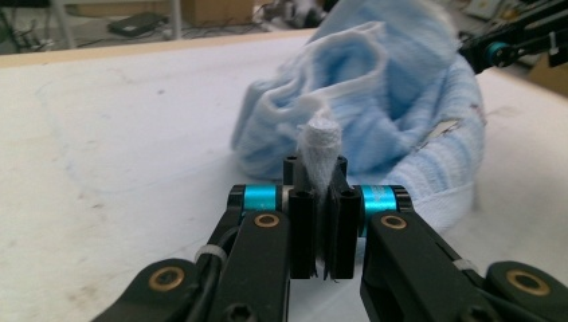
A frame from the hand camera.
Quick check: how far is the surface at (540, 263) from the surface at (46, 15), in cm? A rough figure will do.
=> 237 centimetres
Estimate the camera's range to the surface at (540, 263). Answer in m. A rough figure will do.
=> 0.20 metres
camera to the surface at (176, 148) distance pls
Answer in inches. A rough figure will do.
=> 9 inches
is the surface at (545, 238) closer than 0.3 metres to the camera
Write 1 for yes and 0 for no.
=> 1
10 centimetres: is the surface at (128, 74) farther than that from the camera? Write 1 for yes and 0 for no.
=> 1
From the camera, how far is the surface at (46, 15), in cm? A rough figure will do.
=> 170 centimetres
